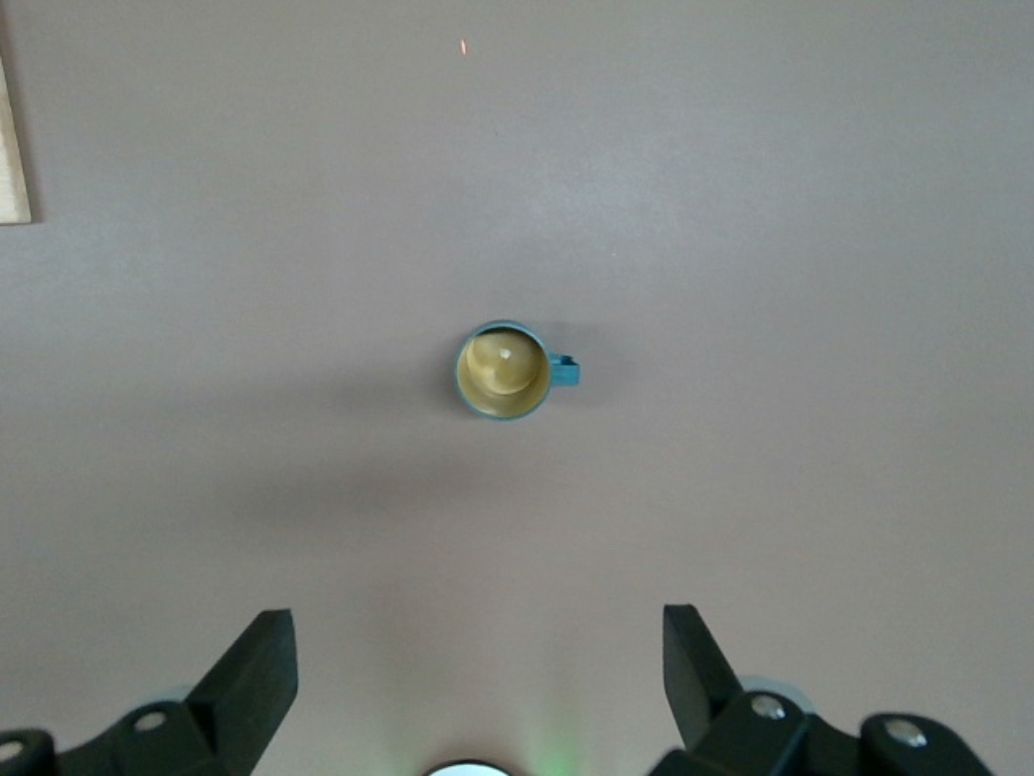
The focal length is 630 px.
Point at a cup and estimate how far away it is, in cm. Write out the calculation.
Pixel: (508, 371)
Opposite edges: (484, 323), (536, 407)
Apparent size = sqrt((536 - 484)**2 + (407 - 323)**2) = 99 px
Real size ~ 9.1 cm
Depth = focal length * real size / apparent size = 630 * 9.1 / 99 = 57.9 cm
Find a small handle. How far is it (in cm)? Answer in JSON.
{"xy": [566, 371], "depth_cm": 58.0}
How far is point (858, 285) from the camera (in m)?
0.602
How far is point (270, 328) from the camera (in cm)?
60.9
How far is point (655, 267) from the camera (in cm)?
59.9
